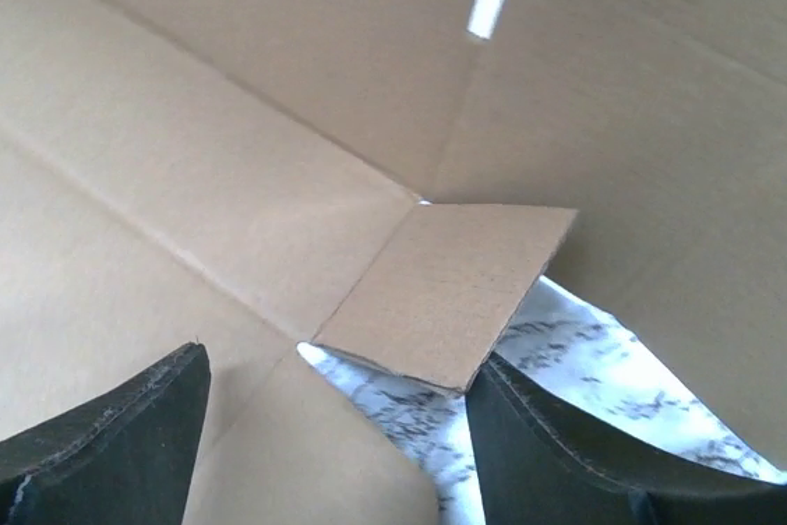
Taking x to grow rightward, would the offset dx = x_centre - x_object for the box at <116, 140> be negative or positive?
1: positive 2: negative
1

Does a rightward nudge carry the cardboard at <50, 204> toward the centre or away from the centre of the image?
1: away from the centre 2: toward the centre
2

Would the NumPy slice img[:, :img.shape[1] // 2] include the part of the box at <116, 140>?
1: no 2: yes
2

